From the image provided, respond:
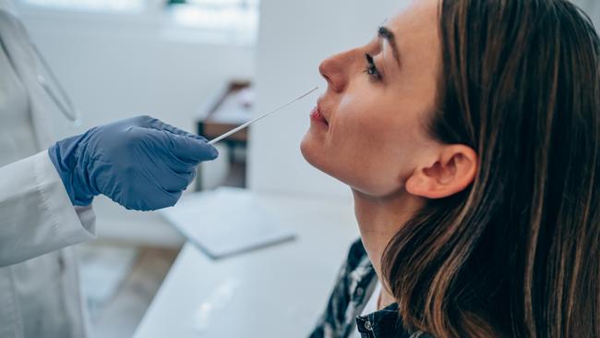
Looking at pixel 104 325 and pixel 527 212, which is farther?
pixel 104 325

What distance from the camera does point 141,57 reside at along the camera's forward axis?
2.49 meters

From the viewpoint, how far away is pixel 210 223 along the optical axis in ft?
5.04

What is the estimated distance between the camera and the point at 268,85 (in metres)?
1.64

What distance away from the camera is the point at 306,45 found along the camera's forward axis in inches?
62.3

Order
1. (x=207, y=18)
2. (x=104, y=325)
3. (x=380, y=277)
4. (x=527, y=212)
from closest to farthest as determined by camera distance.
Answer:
(x=527, y=212), (x=380, y=277), (x=104, y=325), (x=207, y=18)

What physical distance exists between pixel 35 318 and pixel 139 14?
1.88 metres

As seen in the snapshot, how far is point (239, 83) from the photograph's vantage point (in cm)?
251

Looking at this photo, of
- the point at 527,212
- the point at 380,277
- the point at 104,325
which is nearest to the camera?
the point at 527,212

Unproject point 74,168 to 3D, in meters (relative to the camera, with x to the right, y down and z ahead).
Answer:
(-0.35, 0.00, 0.86)

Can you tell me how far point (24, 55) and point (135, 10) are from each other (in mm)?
1657

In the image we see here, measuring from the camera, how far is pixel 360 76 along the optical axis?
0.92 metres

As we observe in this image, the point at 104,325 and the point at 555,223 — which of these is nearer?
the point at 555,223

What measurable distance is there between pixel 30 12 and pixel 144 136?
2074 mm

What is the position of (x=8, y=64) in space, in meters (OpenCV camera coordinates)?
(-0.53, -0.19, 1.01)

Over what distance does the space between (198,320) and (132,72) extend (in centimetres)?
164

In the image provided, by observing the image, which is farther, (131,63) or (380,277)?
(131,63)

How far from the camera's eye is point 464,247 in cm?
83

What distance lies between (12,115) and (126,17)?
1732 mm

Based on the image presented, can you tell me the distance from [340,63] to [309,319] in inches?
22.6

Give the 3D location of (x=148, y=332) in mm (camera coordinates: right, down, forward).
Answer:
(-305, 329, 1109)

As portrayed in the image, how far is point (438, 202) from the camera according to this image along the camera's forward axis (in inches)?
34.6

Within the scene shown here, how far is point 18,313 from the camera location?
953 millimetres
